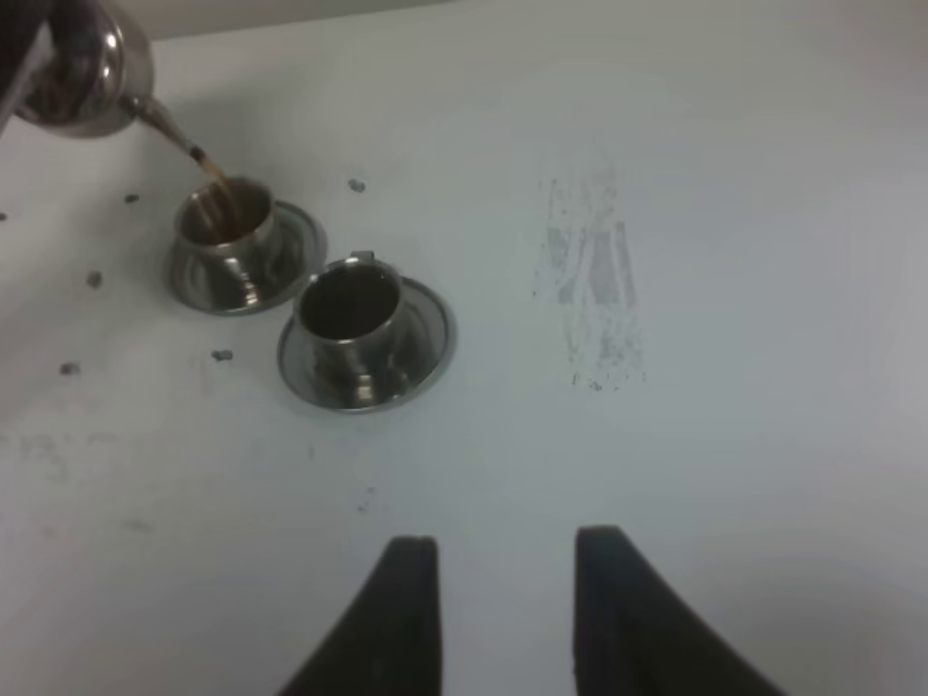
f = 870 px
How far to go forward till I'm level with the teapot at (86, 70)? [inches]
I'd say 12.7 in.
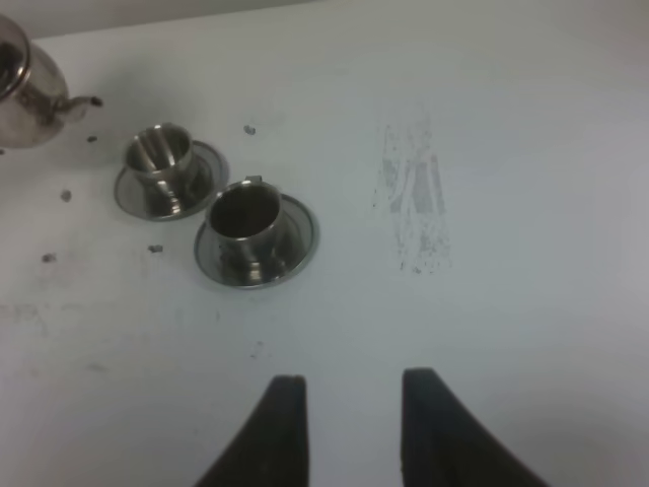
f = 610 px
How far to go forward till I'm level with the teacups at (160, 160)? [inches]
I'd say 16.2 in.
